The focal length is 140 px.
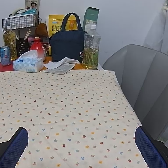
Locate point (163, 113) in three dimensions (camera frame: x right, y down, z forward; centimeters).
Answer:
(35.1, 12.5, 50.7)

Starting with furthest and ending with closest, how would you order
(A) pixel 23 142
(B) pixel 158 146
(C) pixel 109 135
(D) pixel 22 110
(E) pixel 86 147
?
(D) pixel 22 110 > (C) pixel 109 135 > (E) pixel 86 147 > (A) pixel 23 142 > (B) pixel 158 146

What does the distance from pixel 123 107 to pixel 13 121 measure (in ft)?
1.140

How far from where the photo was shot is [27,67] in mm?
600

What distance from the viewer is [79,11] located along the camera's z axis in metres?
0.946

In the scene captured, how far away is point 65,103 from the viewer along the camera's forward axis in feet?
1.404

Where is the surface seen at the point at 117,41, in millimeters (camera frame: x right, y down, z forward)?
(293, -370, 1105)

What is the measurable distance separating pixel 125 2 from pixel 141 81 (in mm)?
727

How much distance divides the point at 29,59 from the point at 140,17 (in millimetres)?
999

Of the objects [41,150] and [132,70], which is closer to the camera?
[41,150]

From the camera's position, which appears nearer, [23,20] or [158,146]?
[158,146]

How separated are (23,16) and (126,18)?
32.15 inches

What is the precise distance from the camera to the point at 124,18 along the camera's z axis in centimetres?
101.8

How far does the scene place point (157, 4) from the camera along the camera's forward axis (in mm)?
964

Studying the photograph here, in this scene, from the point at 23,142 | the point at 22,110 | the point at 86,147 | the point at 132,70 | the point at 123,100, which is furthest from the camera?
the point at 132,70

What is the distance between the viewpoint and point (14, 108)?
0.379 metres

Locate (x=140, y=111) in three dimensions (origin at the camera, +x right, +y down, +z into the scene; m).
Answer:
(0.302, 0.141, 0.659)

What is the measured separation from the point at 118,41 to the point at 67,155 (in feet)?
3.443

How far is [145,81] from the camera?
659 millimetres

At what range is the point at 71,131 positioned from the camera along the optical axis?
32.5 centimetres

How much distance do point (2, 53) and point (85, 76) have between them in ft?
1.630

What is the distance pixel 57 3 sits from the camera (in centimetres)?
89.3

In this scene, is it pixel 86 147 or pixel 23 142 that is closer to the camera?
pixel 23 142
